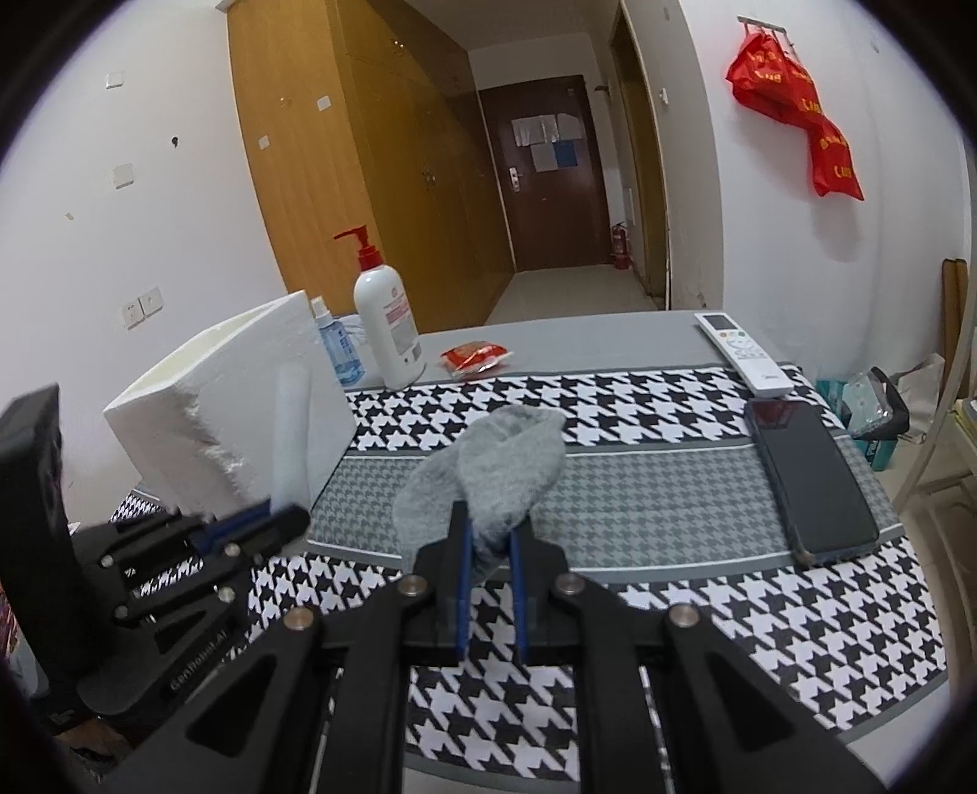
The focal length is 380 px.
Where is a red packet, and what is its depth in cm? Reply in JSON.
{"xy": [475, 358], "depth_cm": 41.4}
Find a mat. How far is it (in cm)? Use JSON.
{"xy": [642, 507], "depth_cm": 23.2}
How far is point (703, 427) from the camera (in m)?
0.28
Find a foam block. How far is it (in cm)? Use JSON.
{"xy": [232, 404], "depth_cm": 21.8}
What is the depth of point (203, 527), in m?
0.14
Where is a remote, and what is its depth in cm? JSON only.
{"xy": [742, 352], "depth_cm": 32.3}
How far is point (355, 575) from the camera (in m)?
0.23
